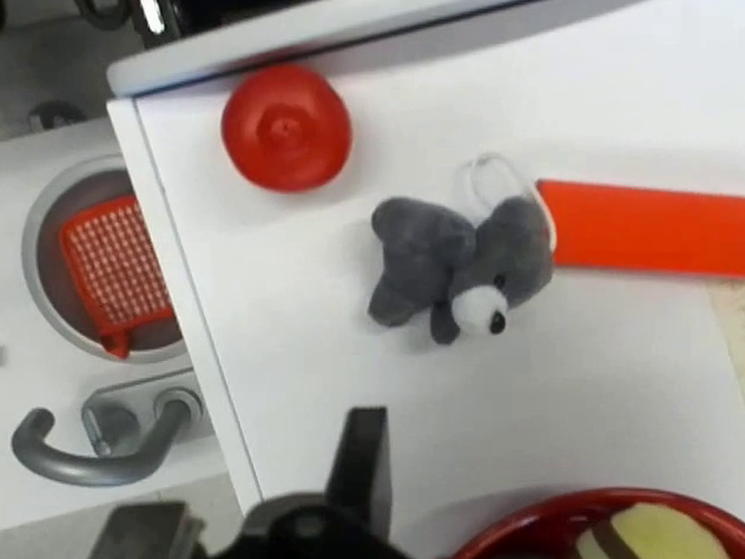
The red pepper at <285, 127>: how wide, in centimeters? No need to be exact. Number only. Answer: 4
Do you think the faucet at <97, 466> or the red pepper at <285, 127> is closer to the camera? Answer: red pepper
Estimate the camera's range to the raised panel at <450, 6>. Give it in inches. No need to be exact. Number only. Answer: 10
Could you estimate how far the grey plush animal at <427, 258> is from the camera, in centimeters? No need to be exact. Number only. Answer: 29
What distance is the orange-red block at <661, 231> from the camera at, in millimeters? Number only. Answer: 314
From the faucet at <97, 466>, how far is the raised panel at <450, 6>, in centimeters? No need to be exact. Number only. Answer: 42
